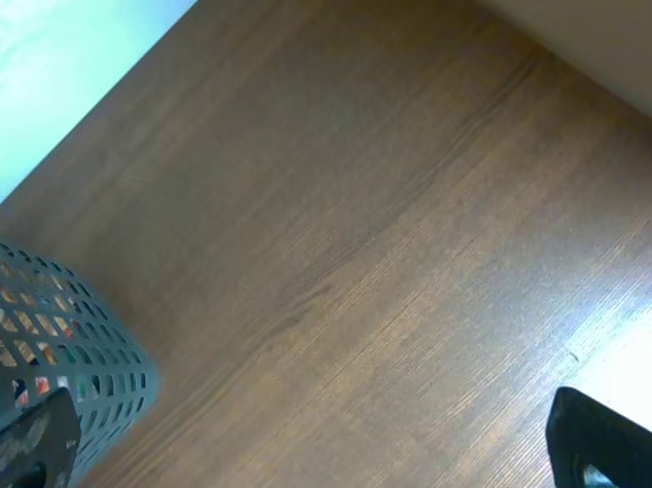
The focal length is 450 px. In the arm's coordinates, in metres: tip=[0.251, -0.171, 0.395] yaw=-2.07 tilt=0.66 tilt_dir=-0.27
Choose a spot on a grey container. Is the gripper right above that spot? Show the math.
Grey container: pixel (15, 317)
Going straight down, the gripper lands at: (386, 357)
Offset right in the image ~ -0.284 m
Offset up in the image ~ 0.033 m
Image right, in the arm's axes = (cos(yaw), sin(yaw)) = (cos(-2.07), sin(-2.07)) = (-0.479, -0.878)
Image up, in the arm's axes = (-sin(yaw), cos(yaw)) = (0.878, -0.479)
Move = offset right * image right + offset up * image up = -0.284 * (-0.479, -0.878) + 0.033 * (0.878, -0.479) = (0.165, 0.234) m
Target = tip + move = (0.251, -0.171) + (0.165, 0.234) = (0.416, 0.063) m
Length of the move = sqrt(0.165**2 + 0.234**2) = 0.286 m
Lined up (within 0.02 m)? 0.286 >= 0.02, so no
